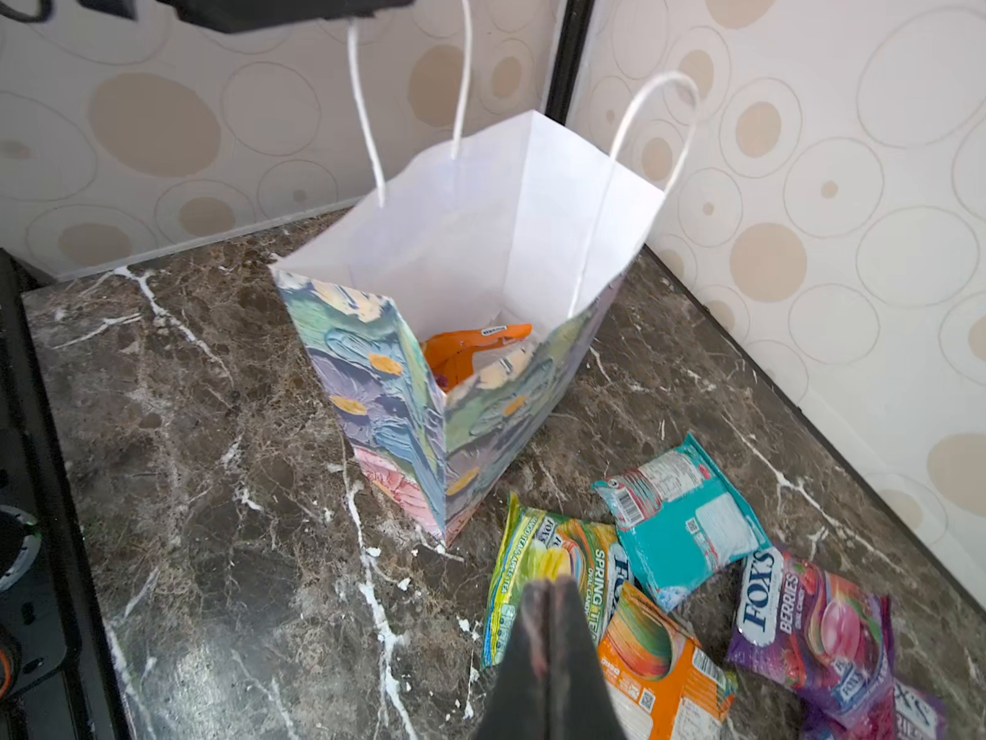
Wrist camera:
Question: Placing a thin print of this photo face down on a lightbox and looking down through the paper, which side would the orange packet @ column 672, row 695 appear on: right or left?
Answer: left

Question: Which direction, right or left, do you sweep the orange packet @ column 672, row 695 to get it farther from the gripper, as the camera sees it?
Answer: right

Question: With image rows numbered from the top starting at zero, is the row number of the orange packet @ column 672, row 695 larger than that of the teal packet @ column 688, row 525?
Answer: yes

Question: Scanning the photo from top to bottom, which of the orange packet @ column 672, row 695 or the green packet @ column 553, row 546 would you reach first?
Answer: the green packet

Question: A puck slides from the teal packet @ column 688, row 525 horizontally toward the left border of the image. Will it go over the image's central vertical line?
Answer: yes

